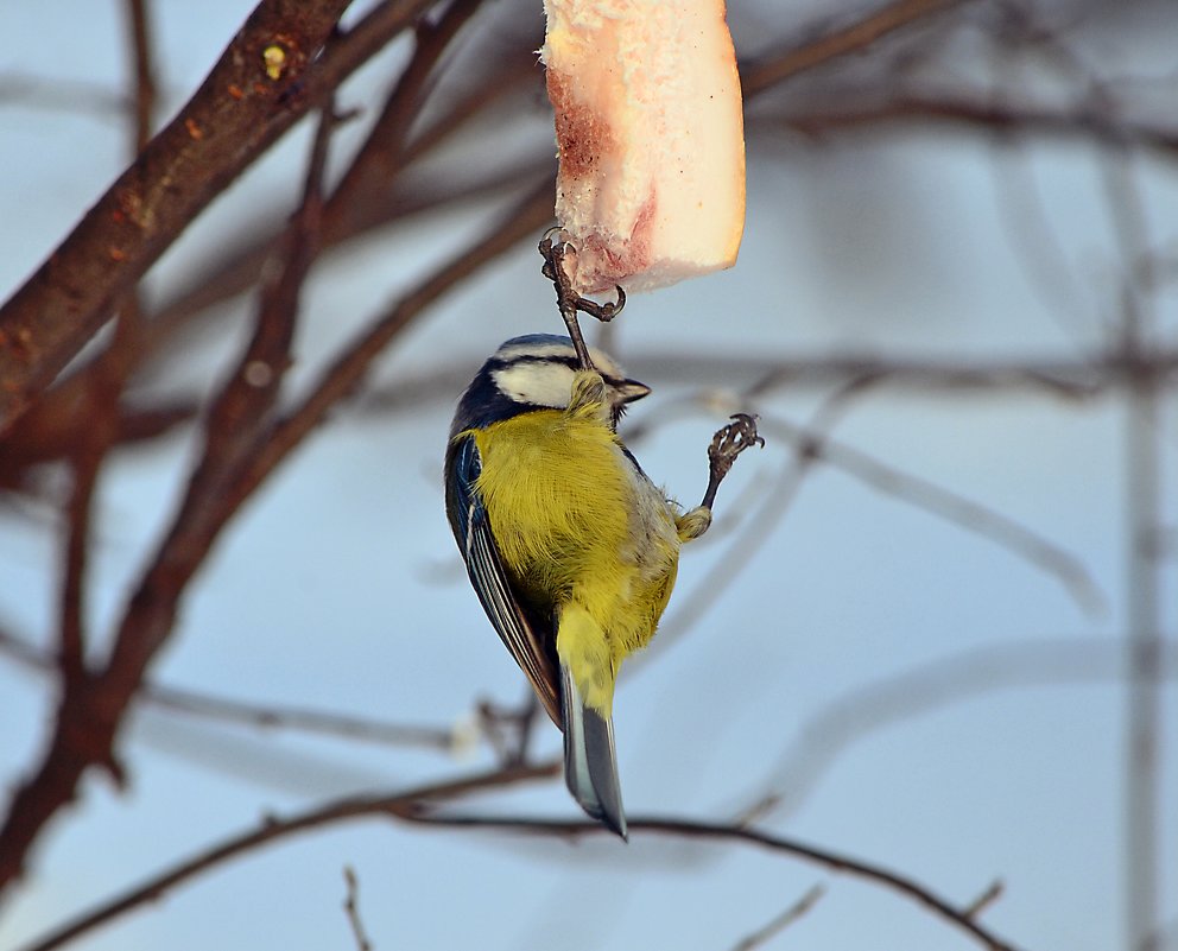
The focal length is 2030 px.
Prompt: Give me the width of the blue tit bird, please. Answer in a sentence.
Response: My estimate is 5cm.

Prompt: What length does the blue tit bird have? Tell me briefly.
Response: Around 11cm long.

